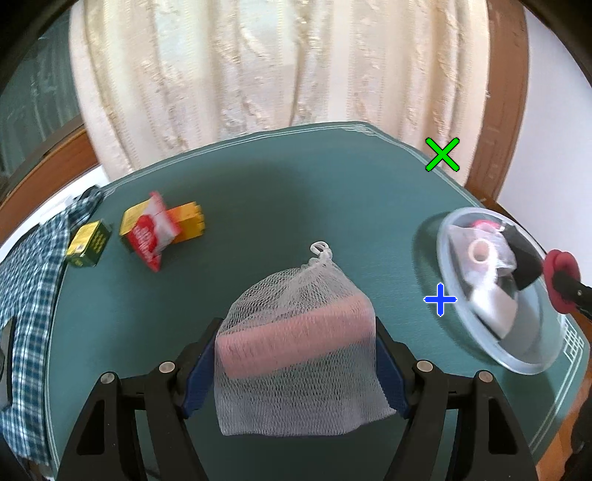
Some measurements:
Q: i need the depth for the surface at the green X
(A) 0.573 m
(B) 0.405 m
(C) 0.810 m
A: A
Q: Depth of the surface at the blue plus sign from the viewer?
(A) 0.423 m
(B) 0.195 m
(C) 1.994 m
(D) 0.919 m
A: B
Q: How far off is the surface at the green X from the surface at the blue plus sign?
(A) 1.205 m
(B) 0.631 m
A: B
